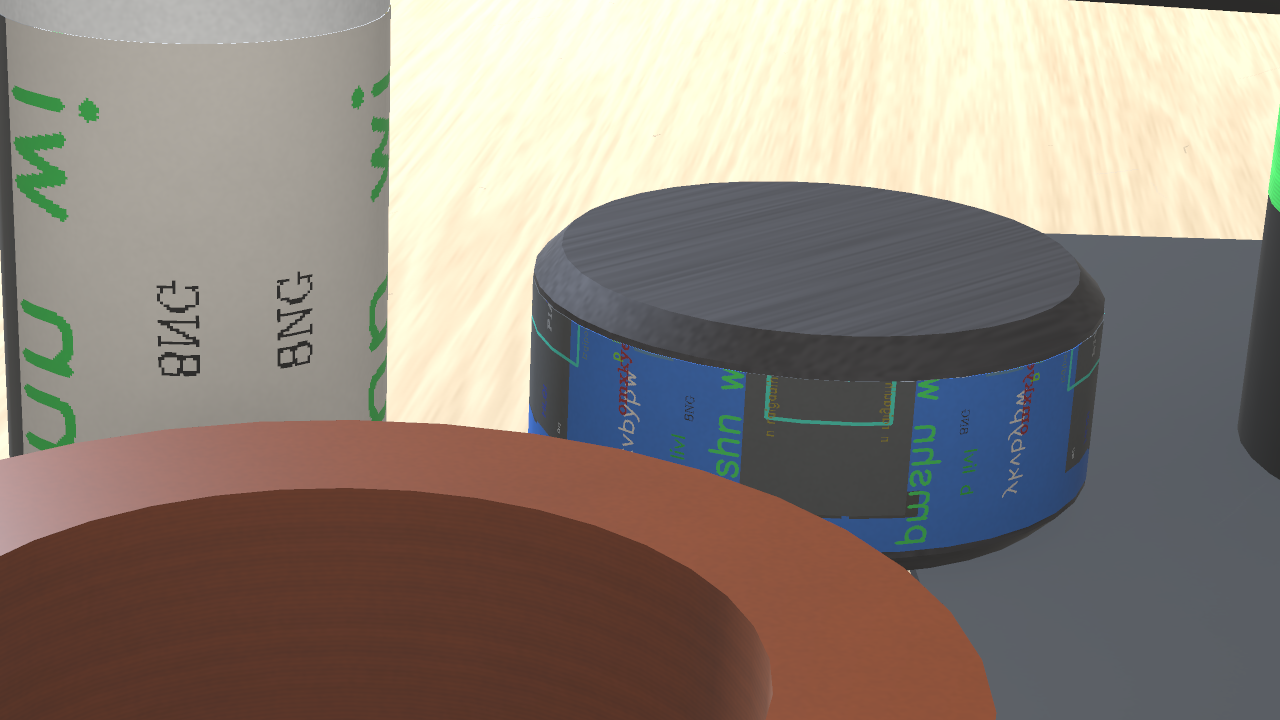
Input: Which sits closer to the camera, the spot at x=595, y=12 or the can at x=829, y=355, in this frame?
Output: The can at x=829, y=355.
Input: Do you think the spot at x=716, y=666 or the spot at x=1000, y=541 is closer to the camera?
Output: The spot at x=716, y=666.
Input: Which is closest to the camera between the spot at x=1179, y=446 and the spot at x=378, y=332?
Output: The spot at x=378, y=332.
Input: How far off is the spot at x=611, y=700 from whoever took this picture? Roughly is fine. Spell it out.
Output: Twenty-five centimetres.
Input: Less than 91 centimetres between the lens and the spot at x=1097, y=429? Answer yes or no.
Output: Yes.
